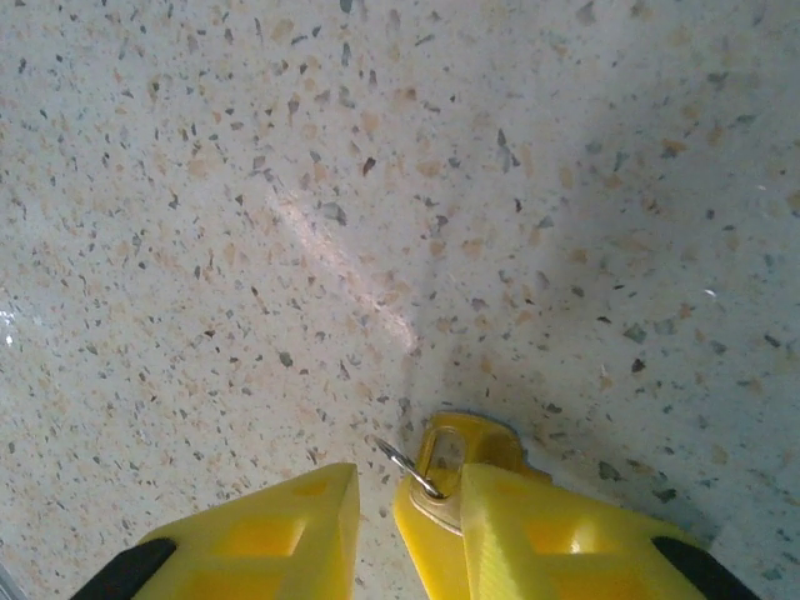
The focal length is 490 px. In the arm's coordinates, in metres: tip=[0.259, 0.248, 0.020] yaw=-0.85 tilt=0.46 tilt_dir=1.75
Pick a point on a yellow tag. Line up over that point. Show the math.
Yellow tag: pixel (456, 448)
Spot straight below the gripper: (426, 462)
Offset right in the picture ≈ 0.007 m
Offset up in the picture ≈ 0.005 m
Picture right, in the arm's axes = (cos(yaw), sin(yaw)) = (cos(-0.85), sin(-0.85)) = (0.660, -0.751)
Picture up, in the arm's axes = (-sin(yaw), cos(yaw)) = (0.751, 0.660)
Move = offset right · picture right + offset up · picture up = 0.007 · (0.660, -0.751) + 0.005 · (0.751, 0.660) = (0.008, -0.002) m
New position = tip + move = (0.259, 0.248) + (0.008, -0.002) = (0.267, 0.246) m
Length of the move = √(0.008² + (-0.002)²) = 0.008 m
Lined up before the move (within 0.02 m)? 0.008 < 0.02, so yes
